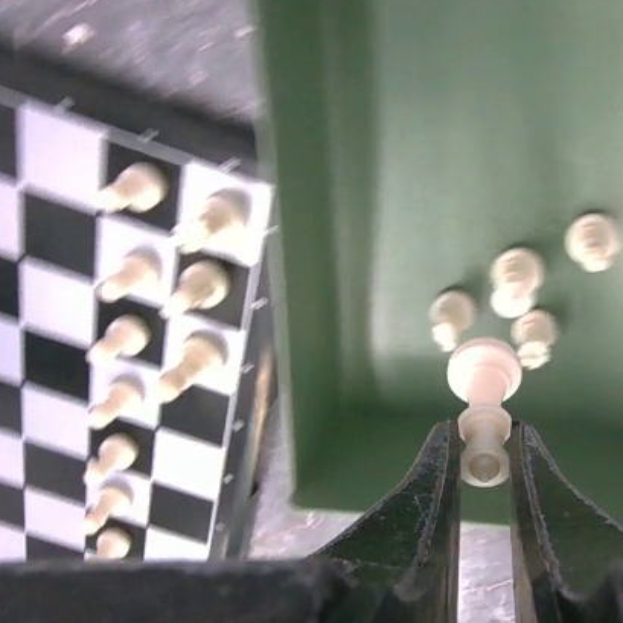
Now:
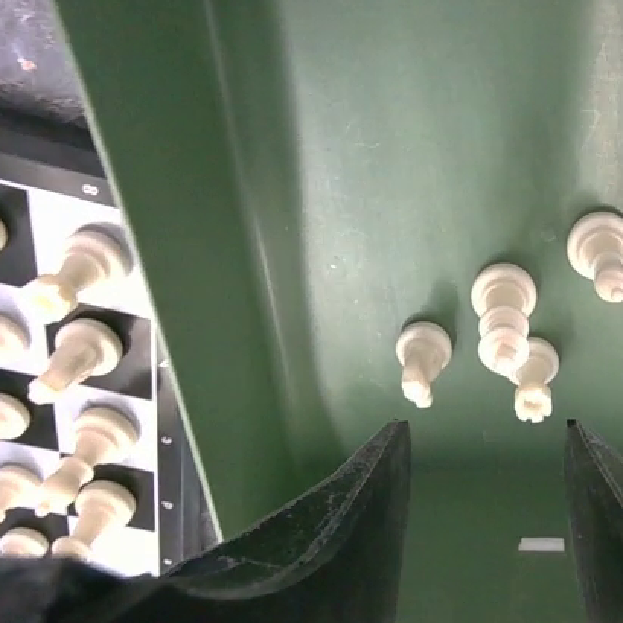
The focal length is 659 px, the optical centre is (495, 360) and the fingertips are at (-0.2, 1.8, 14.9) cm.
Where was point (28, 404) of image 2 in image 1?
[151, 326]
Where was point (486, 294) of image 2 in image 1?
[504, 271]
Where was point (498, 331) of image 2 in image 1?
[511, 301]
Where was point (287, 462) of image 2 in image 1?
[336, 396]
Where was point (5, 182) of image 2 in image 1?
[166, 158]
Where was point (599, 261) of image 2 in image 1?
[590, 243]
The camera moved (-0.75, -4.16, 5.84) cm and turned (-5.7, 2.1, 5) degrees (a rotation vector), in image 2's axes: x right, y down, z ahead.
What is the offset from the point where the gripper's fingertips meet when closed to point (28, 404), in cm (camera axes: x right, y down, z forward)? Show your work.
In image 1: (151, 326)
Lens distortion: small
Corrected for the turn = (151, 326) rotated by (5.7, -2.1, -5) degrees = (112, 291)
Parallax in y = 291 - 404 = -113 px
Pixels from centre = 291 - 360 = -69 px
Depth = (focal length * move down - pixels from centre * move ahead) / parallax = (659 * (-4.16) - (-69) * 5.84) / (-113) = (-2741.44 - (-402.96)) / (-113) = -2338.48 / (-113) = 20.7 cm
Right of the camera: about -14.9 cm
Down from the camera: about 1.4 cm
From the fingertips = (right, down, depth) - fingertips = (-14.9, 1.4, 20.7) - (-0.2, 1.8, 14.9) = (-14.7, -0.4, 5.8) cm
Between the fingers? no
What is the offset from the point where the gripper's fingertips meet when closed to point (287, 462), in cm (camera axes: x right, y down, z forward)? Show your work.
In image 1: (336, 396)
Lens distortion: small
Corrected for the turn = (336, 396) rotated by (5.7, -2.1, -5) degrees = (311, 345)
Parallax in y = 345 - 462 = -117 px
Pixels from centre = 345 - 360 = -15 px
Depth = (focal length * move down - pixels from centre * move ahead) / parallax = (659 * (-4.16) - (-15) * 5.84) / (-117) = (-2741.44 - (-87.6)) / (-117) = -2653.84 / (-117) = 22.7 cm
Right of the camera = (x - centre x) * depth / focal length = (287 - 495) * 22.7 / 659 = -7.2 cm
Down from the camera = (y - centre y) * depth / focal length = (462 - 360) * 22.7 / 659 = 3.5 cm
From the fingertips = (right, down, depth) - fingertips = (-7.2, 3.5, 22.7) - (-0.2, 1.8, 14.9) = (-7.0, 1.7, 7.8) cm
Between the fingers? no
